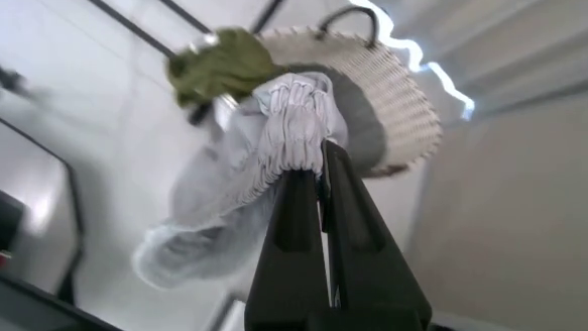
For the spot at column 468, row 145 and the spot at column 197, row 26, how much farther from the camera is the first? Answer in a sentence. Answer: The depth of the spot at column 468, row 145 minus the depth of the spot at column 197, row 26 comes out to 1.0 feet.
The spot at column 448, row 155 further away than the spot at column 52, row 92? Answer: yes
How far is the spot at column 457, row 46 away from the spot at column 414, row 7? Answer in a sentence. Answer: In the real scene, the spot at column 457, row 46 and the spot at column 414, row 7 are separated by 0.8 feet, point to point.
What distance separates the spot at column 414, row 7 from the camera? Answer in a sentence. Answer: The spot at column 414, row 7 appears at a camera distance of 4.3 feet.
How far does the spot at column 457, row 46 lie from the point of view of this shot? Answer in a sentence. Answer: The estimated depth of the spot at column 457, row 46 from the camera is 4.4 feet.
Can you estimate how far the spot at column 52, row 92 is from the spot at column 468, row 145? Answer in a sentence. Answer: A string stretched from the spot at column 468, row 145 to the spot at column 52, row 92 would measure 4.6 feet.
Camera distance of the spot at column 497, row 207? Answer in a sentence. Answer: The distance from the camera to the spot at column 497, row 207 is 3.5 feet.
